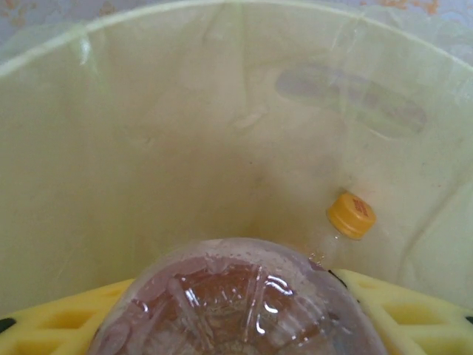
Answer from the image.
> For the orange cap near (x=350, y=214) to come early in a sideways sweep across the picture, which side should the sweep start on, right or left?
right
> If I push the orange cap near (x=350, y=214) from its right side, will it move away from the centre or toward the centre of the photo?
toward the centre
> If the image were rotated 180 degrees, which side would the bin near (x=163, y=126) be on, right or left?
right
